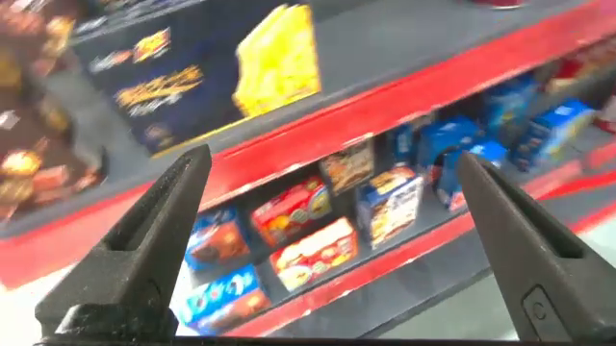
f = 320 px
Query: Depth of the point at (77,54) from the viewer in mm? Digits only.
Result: 187
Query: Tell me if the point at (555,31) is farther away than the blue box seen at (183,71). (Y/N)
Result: Y
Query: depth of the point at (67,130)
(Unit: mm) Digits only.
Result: 224
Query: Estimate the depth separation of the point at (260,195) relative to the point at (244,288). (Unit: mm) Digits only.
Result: 104
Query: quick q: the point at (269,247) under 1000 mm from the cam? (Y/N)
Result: Y
